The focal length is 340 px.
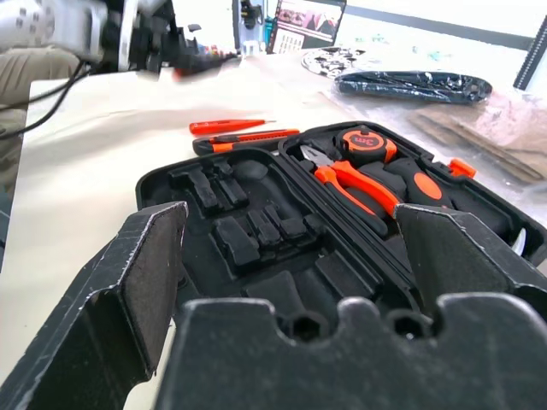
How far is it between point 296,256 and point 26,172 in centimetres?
32.9

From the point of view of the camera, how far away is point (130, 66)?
0.350 m

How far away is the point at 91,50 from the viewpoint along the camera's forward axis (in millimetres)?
325

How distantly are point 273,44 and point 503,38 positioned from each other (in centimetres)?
65.2

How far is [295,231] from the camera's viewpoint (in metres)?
0.271

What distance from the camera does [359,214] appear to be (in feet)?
0.915

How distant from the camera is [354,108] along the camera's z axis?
0.534 metres

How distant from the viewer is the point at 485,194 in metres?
0.305

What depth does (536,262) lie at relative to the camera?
0.262 metres

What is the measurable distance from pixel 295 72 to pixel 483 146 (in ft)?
1.380

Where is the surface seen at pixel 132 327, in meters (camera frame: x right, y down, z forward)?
(-0.025, 0.022, 0.061)

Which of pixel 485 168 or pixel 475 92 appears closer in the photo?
pixel 485 168

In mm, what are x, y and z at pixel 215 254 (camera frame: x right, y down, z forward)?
(-43, 40, 270)

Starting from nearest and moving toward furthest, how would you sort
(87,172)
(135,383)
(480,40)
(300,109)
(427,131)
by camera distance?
(135,383) < (87,172) < (427,131) < (300,109) < (480,40)

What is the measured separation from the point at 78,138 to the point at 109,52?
160 mm

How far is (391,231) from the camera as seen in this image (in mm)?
276

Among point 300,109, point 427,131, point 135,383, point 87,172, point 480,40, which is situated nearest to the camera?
point 135,383

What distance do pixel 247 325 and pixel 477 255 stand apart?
1.86 inches

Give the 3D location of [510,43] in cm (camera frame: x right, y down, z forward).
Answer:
(50.2, -33.6, 69.1)

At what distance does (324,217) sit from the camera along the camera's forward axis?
0.285 meters

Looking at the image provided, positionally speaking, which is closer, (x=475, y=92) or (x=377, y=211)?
(x=377, y=211)

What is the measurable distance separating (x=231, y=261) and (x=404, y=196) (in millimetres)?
169

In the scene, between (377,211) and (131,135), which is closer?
(377,211)
